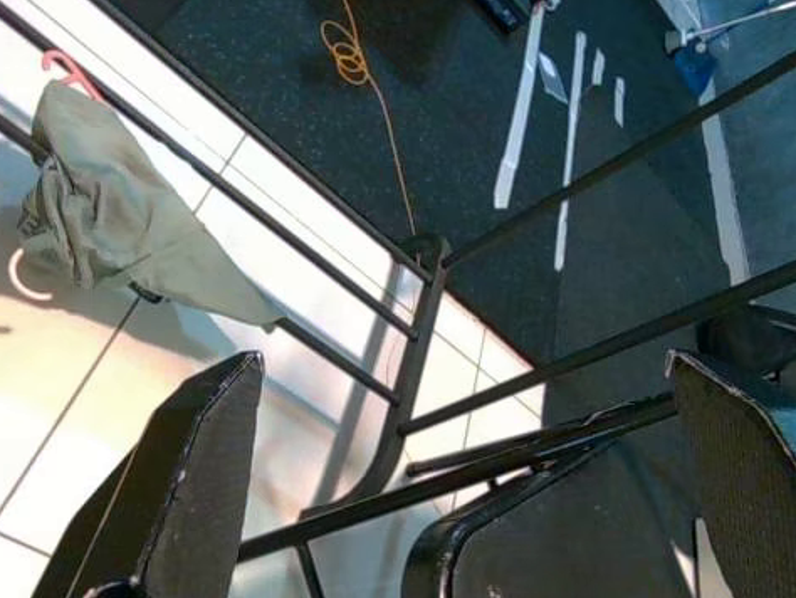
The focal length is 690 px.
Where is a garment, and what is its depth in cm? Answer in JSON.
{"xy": [101, 214], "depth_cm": 68.6}
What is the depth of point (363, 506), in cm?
68.5
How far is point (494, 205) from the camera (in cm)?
148.3
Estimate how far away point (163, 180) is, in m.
0.744
